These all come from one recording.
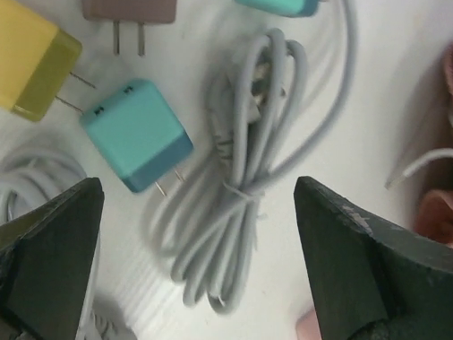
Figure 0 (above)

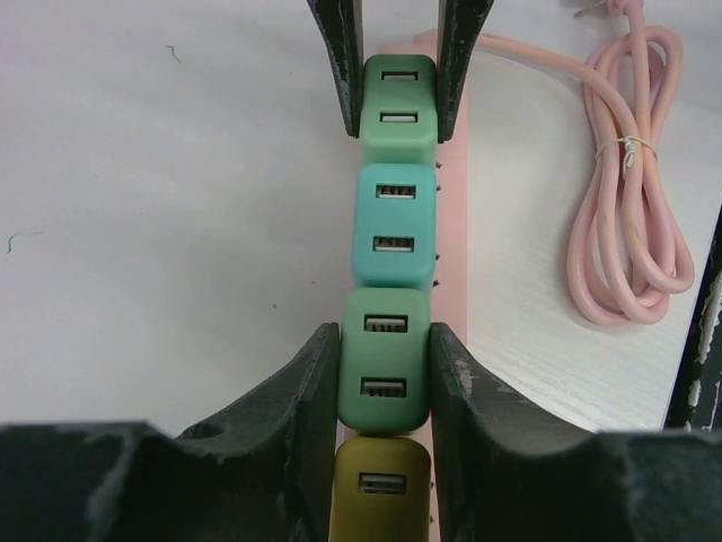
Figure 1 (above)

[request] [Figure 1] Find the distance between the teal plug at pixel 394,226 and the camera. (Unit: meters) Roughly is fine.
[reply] 0.15 m.
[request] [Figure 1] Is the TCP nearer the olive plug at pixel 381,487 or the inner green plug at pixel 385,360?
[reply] The closer one is the inner green plug.
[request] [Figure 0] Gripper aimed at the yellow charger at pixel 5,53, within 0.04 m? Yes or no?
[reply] No
